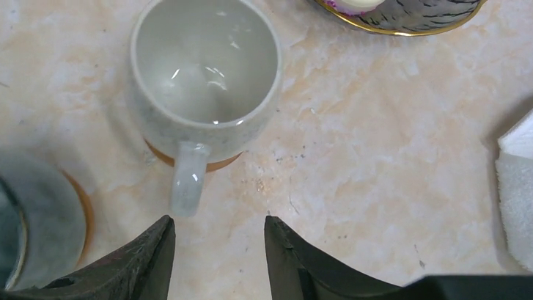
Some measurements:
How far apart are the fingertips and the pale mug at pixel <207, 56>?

around 109 mm

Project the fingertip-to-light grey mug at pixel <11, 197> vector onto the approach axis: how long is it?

around 5 mm

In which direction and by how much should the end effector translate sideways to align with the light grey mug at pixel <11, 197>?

96 mm left

